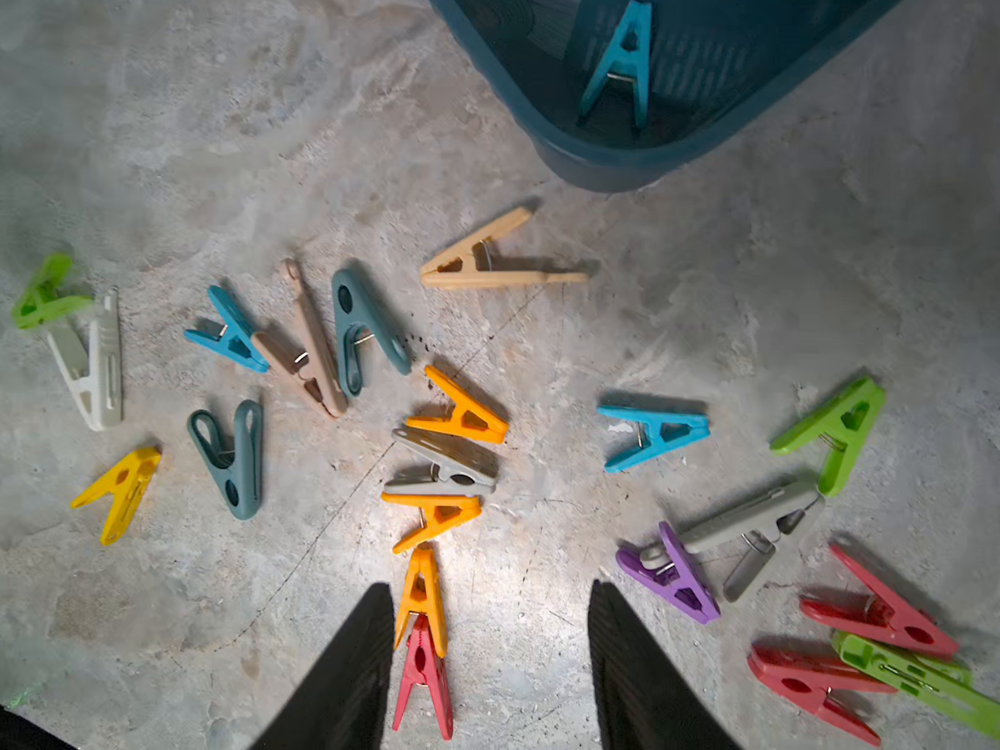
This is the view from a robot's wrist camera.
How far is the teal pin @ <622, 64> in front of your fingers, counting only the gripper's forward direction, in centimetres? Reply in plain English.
The fingertips would come level with the teal pin @ <622, 64> after a forward move of 16.7 cm.

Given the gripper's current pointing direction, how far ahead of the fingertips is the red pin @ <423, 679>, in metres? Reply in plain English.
The gripper's remaining advance to be level with the red pin @ <423, 679> is 0.063 m.

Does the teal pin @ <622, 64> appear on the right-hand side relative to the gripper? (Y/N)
Y

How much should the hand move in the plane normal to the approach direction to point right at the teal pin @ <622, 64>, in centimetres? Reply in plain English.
The alignment correction needed for the teal pin @ <622, 64> in the gripper's frame is 6.3 cm right and 11.4 cm up.

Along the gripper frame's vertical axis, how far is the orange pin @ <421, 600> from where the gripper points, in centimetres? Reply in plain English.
The gripper's vertical error to the orange pin @ <421, 600>, expressed in its own frame, is 10.9 cm down.

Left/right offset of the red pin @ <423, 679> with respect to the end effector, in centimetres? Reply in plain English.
The side-to-side move that centers the gripper on the red pin @ <423, 679> is 2.8 cm left.

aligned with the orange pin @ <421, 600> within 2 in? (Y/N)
N

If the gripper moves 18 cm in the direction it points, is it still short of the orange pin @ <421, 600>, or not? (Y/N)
N

